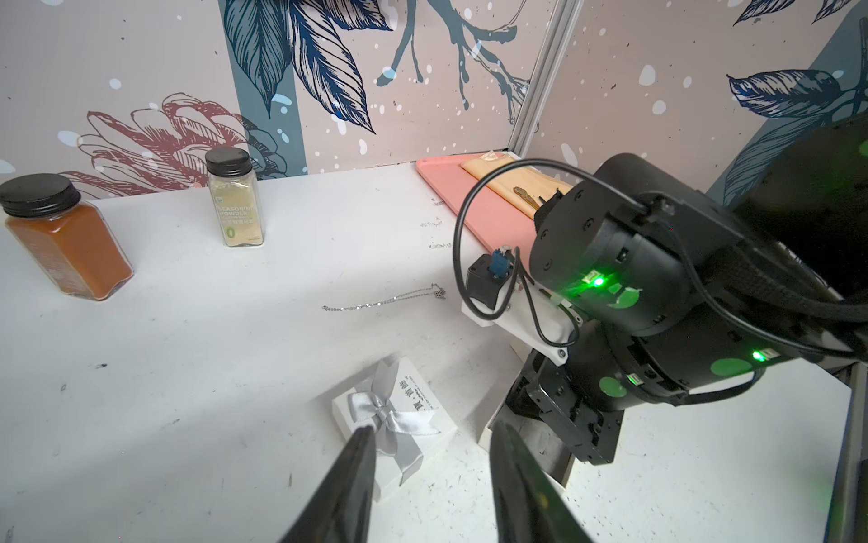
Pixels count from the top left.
> Is the bow-topped box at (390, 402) still farther away than 6.5 centimetres along the line the tool tip is pointing? Return a boolean.
true
> How far sideways must you move the gripper to be aligned with the bow-topped box? Round it. Spell it out.
three centimetres to the left
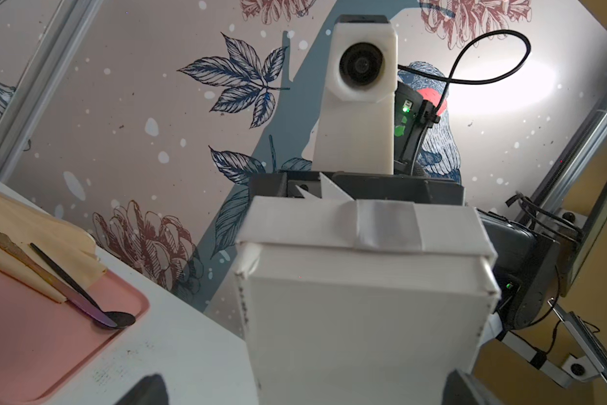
> Is the pink tray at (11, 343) still farther away than 40 centimetres along the line the tool tip is pointing? Return a boolean.
false
> How far sideways must you move the gripper to be aligned with the pink tray? Round it. Spell it out.
thirty-three centimetres to the left
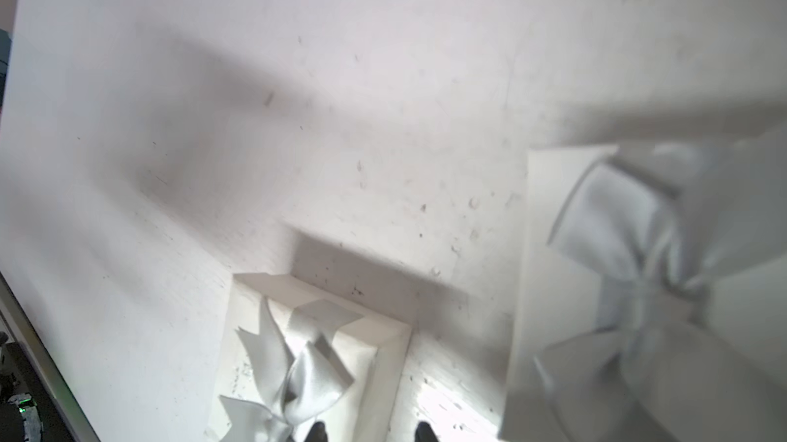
> Is the white box at (370, 343) still farther away than 5 centimetres along the line the tool tip is pointing? Return a boolean.
false
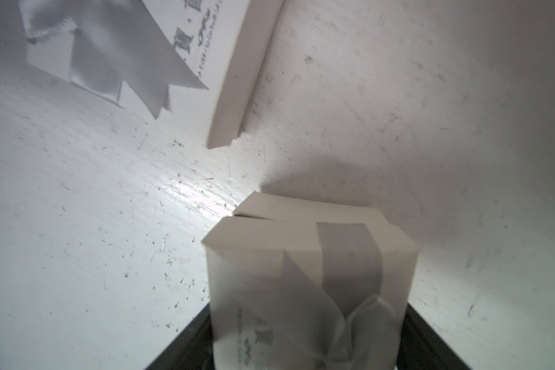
> Is the grey satin bow at (121, 44) still farther away than 5 centimetres along the line the tool tip is pointing? Return a boolean.
false
